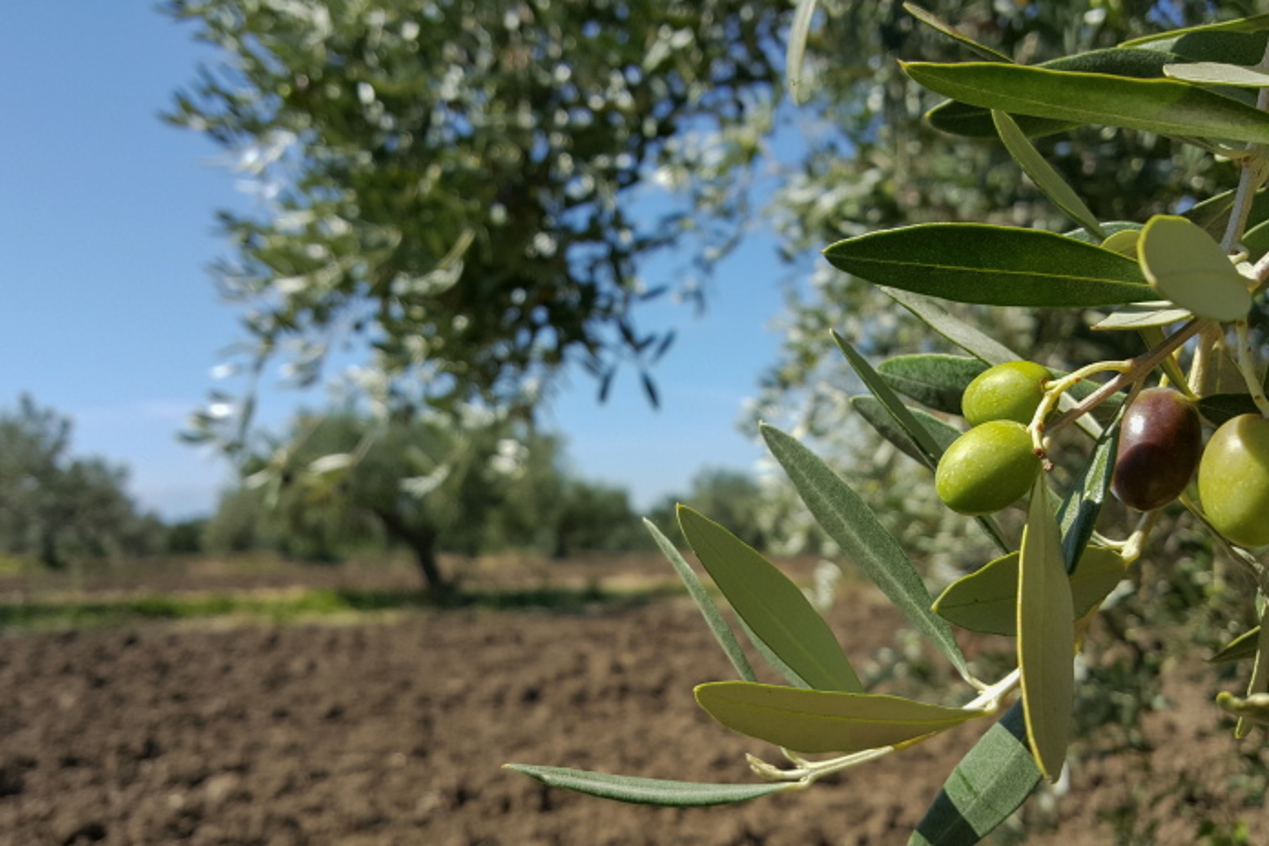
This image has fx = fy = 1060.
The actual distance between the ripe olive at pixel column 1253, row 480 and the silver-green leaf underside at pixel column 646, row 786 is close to 4 inches.
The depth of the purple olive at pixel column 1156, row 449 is 6 inches.
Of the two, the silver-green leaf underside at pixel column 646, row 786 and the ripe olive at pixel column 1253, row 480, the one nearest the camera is the ripe olive.
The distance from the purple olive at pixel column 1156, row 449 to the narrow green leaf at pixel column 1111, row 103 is 2 inches.
